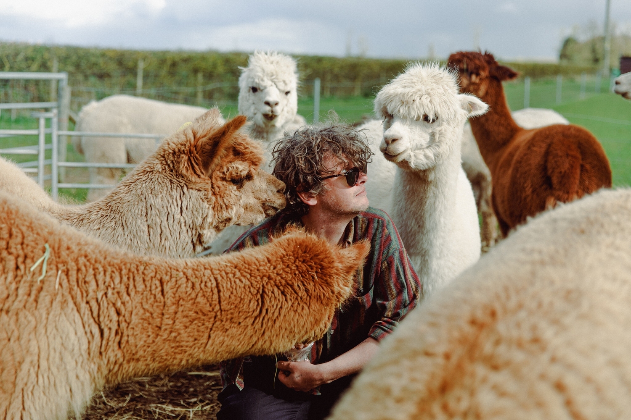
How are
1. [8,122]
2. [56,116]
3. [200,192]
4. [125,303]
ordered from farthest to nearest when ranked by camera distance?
[8,122]
[56,116]
[200,192]
[125,303]

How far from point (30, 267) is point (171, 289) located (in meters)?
0.39

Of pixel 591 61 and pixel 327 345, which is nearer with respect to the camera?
pixel 327 345

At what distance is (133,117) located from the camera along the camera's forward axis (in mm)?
7570

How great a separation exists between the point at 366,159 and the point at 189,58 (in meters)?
16.1

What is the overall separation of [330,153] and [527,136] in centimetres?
339

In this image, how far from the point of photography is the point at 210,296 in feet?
4.60

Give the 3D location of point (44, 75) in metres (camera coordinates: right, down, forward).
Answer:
(-3.37, -1.68, 6.69)

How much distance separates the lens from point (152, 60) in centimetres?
1634

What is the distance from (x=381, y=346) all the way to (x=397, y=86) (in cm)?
229

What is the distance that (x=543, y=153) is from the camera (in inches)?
183

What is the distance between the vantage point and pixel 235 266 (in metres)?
1.45

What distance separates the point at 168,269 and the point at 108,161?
21.0 feet

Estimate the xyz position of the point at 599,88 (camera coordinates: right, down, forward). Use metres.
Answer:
(16.69, -7.14, 31.59)

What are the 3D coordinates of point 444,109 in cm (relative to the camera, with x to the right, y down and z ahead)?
(74, -58, 308)

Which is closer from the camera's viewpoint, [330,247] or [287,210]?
[330,247]

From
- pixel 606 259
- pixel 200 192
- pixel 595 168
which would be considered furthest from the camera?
pixel 595 168

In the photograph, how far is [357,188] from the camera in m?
2.31

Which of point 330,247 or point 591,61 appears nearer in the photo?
point 330,247

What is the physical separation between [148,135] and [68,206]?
2.74 m

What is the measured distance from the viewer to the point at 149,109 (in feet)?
24.8

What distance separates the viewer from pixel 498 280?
3.34ft

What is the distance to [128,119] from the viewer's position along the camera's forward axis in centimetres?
757
